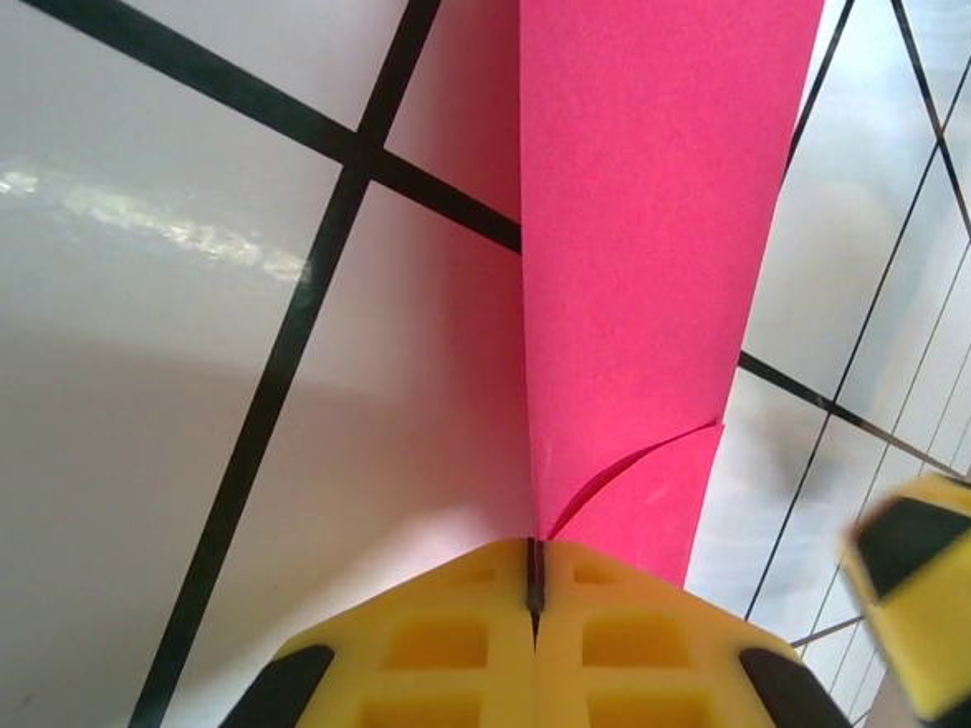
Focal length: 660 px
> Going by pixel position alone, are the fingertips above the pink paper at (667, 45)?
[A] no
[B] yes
A
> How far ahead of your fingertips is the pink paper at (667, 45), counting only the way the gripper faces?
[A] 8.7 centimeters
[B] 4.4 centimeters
B
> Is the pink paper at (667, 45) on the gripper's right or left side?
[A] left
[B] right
B
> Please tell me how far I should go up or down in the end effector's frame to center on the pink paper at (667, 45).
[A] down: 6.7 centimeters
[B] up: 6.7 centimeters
B
